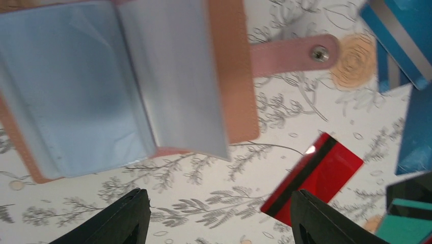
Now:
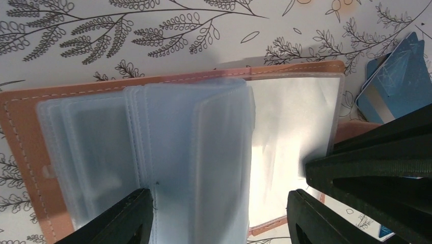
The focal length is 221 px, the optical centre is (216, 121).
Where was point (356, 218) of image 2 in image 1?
[367, 146]
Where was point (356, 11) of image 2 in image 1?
out of view
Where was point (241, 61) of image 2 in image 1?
out of view
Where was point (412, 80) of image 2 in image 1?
out of view
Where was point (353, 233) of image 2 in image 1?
on the gripper
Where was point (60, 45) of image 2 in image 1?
out of view
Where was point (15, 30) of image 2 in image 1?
out of view
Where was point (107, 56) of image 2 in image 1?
out of view
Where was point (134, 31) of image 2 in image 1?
out of view
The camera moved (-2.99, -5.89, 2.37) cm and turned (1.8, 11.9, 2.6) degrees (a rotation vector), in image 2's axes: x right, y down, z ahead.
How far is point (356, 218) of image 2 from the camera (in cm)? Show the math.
In image 1: (367, 146)
Lens distortion: small
Without the rotation = (367, 146) rotated by (-1.8, -11.9, -2.6) degrees = (309, 145)
Disparity in y = 145 - 218 = -73 px
Pixels from centre = 145 - 121 = 24 px
Depth = (focal length · move down - pixels from centre · move ahead) / disparity = (221 · (-5.89) - 24 · 2.37) / (-73) = (-1301.69 - 56.88) / (-73) = -1358.57 / (-73) = 18.6 cm
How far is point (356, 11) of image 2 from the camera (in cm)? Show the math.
In image 1: out of view, so can't triangulate
Depth ≈ 12.5 cm
